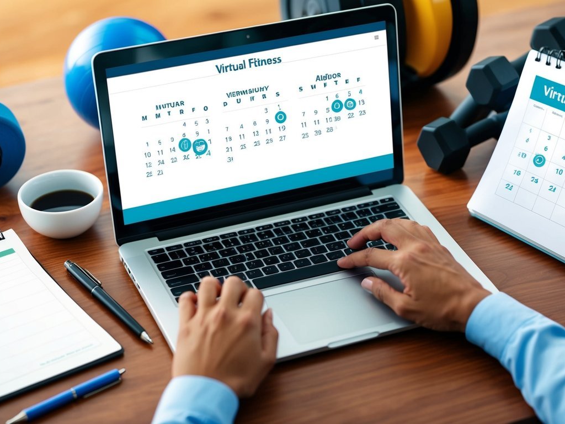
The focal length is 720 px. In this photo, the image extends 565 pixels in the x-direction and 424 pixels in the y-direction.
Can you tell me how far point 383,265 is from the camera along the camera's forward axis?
96 cm

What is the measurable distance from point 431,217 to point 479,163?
0.22 m

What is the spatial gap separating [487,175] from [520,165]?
56mm

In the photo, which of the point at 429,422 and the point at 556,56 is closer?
the point at 429,422

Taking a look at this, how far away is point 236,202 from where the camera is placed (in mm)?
1084

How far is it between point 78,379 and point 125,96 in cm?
38

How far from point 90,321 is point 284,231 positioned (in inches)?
12.1

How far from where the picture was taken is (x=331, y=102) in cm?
109

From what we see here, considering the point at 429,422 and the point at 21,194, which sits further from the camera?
the point at 21,194

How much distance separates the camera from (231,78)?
1041 millimetres

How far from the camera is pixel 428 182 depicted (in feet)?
4.03

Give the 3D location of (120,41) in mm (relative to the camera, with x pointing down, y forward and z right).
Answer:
(-290, 1239, -276)

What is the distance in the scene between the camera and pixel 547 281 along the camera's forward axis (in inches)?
40.0

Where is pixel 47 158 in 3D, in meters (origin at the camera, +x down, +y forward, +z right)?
(-0.10, 1.31, -0.42)

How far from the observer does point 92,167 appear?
1.28 m

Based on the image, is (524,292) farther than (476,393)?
Yes

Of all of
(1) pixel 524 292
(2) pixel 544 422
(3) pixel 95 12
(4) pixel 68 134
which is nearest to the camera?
(2) pixel 544 422

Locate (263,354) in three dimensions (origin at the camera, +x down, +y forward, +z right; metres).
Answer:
(0.16, 0.83, -0.02)

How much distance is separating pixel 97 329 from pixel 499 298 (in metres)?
0.51

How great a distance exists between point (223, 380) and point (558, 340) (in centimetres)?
39

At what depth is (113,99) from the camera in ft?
3.25

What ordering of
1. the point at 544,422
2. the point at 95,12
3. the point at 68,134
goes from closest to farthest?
the point at 544,422, the point at 68,134, the point at 95,12

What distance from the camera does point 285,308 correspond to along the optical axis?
95 centimetres
